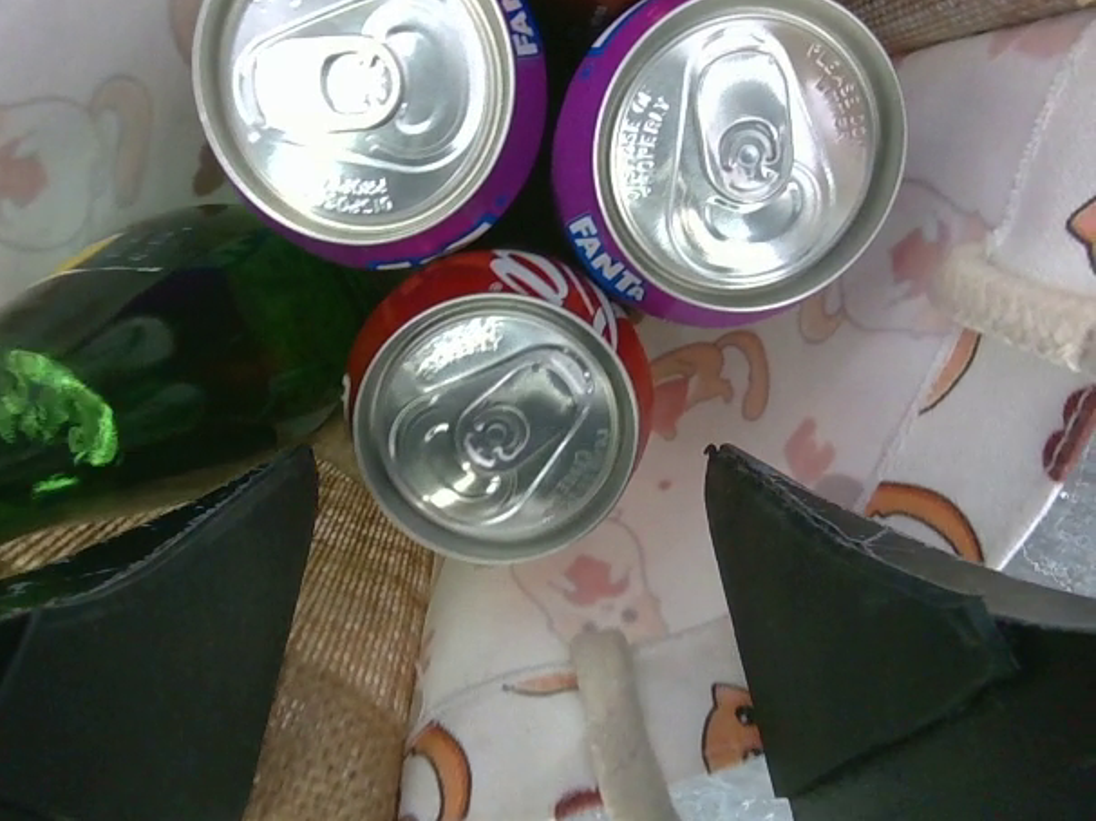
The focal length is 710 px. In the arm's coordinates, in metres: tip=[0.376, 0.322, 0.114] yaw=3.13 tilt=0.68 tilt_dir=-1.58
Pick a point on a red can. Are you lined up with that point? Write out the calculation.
Red can: pixel (496, 429)
Spot straight below the gripper: (508, 469)
Gap right in the picture ≈ -0.002 m
Gap up in the picture ≈ 0.013 m
Picture right, in the arm's axes = (cos(yaw), sin(yaw)) = (cos(3.13), sin(3.13)) = (-1.000, 0.012)
Picture up, in the arm's axes = (-sin(yaw), cos(yaw)) = (-0.012, -1.000)
Move = gap right × picture right + gap up × picture up = -0.002 × (-1.000, 0.012) + 0.013 × (-0.012, -1.000) = (0.002, -0.013) m
Goal = tip + move = (0.376, 0.322) + (0.002, -0.013) = (0.378, 0.309) m
Distance to move = √(0.002² + (-0.013)²) = 0.013 m
Lined up (within 0.02 m)? 0.013 < 0.02, so yes
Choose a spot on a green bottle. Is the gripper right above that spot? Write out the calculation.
Green bottle: pixel (120, 387)
Spot straight below the gripper: (508, 469)
Gap right in the picture ≈ -0.063 m
Gap up in the picture ≈ 0.024 m
Picture right, in the arm's axes = (cos(yaw), sin(yaw)) = (cos(3.13), sin(3.13)) = (-1.000, 0.012)
Picture up, in the arm's axes = (-sin(yaw), cos(yaw)) = (-0.012, -1.000)
Move = gap right × picture right + gap up × picture up = -0.063 × (-1.000, 0.012) + 0.024 × (-0.012, -1.000) = (0.063, -0.025) m
Goal = tip + move = (0.376, 0.322) + (0.063, -0.025) = (0.439, 0.297) m
Distance to move = √(0.063² + (-0.025)²) = 0.068 m
Lined up (within 0.02 m)? 0.068 ≥ 0.02, so no
